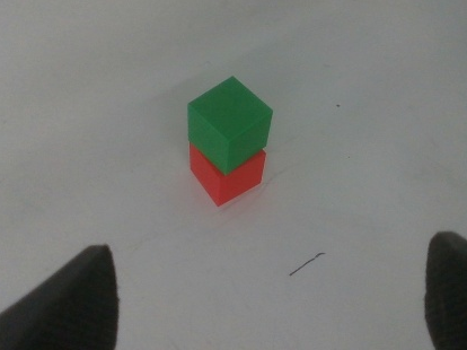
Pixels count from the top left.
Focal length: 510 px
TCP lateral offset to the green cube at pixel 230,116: 3cm to the left
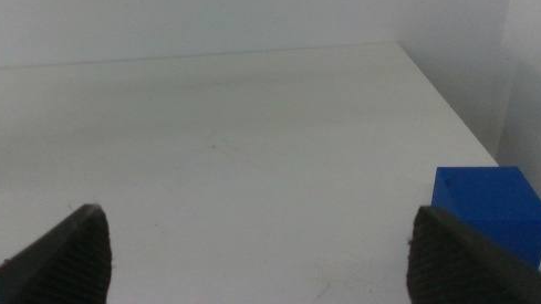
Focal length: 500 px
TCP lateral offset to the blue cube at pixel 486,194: 14cm to the right
